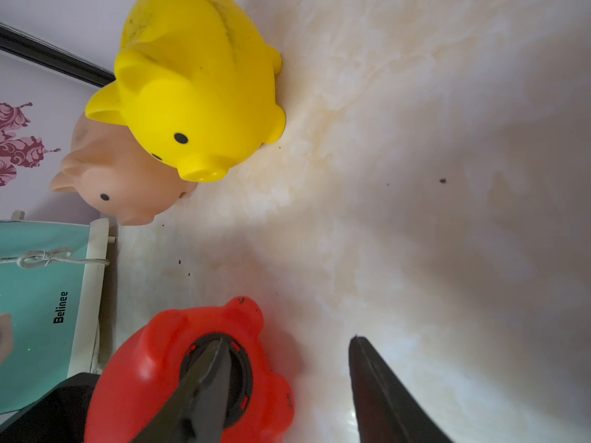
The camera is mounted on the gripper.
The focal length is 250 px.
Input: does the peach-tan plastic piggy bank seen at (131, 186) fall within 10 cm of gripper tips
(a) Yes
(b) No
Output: b
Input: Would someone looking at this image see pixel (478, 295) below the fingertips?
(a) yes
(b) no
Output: b
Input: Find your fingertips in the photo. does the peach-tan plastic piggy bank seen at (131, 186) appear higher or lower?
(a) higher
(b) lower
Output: a
